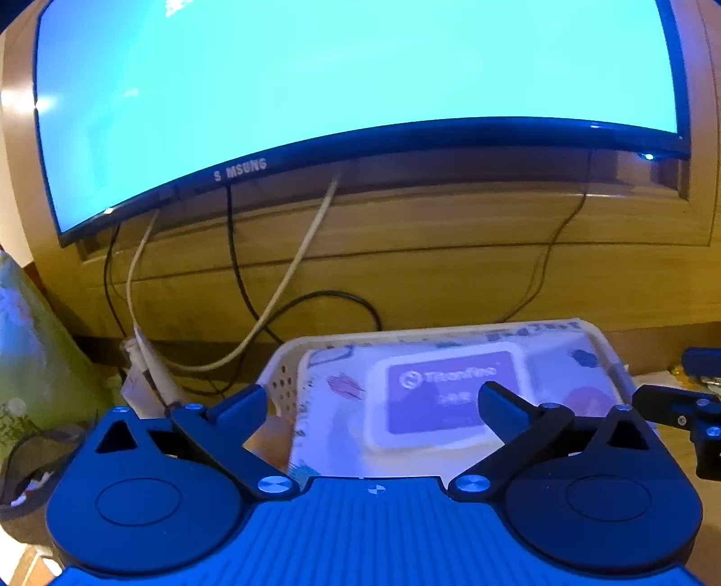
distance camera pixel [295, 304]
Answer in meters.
Looks like 0.420 m.
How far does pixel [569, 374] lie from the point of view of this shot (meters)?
Estimated at 0.199 m.
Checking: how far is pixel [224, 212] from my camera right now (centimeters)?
About 39.9 cm.
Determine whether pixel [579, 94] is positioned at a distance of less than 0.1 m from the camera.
Nope.
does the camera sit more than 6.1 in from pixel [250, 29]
Yep.
